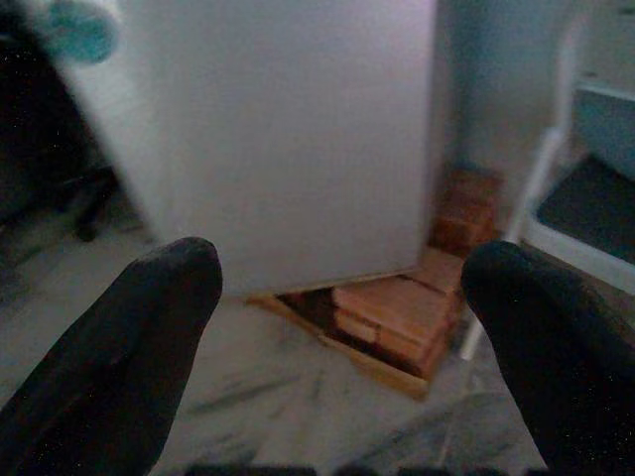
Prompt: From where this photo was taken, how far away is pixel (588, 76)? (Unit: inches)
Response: 18.8 in

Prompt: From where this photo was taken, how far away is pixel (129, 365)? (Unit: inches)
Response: 2.4 in

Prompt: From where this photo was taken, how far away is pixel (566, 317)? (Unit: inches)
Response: 2.7 in

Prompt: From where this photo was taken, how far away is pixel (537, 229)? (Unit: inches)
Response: 21.9 in

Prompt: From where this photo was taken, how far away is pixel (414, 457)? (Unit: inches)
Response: 29.4 in

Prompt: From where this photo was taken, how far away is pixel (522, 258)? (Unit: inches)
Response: 3.4 in

